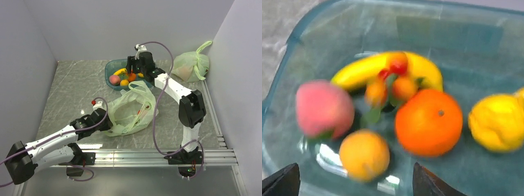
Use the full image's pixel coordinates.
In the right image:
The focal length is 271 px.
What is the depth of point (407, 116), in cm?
28.6
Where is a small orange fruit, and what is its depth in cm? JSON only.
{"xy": [365, 154], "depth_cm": 29.9}
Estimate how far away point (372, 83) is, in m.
0.34
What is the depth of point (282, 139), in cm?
32.8
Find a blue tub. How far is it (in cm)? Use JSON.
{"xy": [266, 121], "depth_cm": 31.4}
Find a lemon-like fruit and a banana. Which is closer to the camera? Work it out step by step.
Lemon-like fruit: pixel (499, 120), depth ≈ 27.8 cm
Banana: pixel (355, 70), depth ≈ 34.7 cm
Depths: 27.8 < 34.7
Closer: lemon-like fruit
